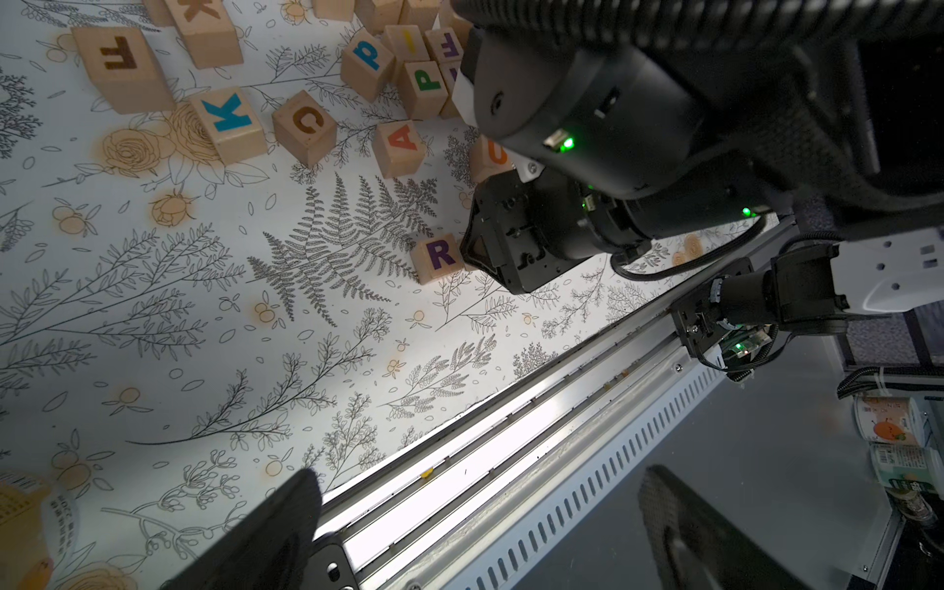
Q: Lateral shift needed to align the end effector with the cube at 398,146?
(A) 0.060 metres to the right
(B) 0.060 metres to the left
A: B
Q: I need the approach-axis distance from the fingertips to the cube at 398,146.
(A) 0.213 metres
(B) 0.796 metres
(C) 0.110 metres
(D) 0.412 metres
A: A
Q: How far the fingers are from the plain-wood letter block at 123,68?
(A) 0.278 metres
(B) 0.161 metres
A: A
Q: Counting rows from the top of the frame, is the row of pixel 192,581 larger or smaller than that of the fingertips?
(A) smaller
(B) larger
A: B
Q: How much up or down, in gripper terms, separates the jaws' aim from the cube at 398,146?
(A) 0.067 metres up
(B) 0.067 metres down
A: A
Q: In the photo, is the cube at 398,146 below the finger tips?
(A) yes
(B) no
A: B
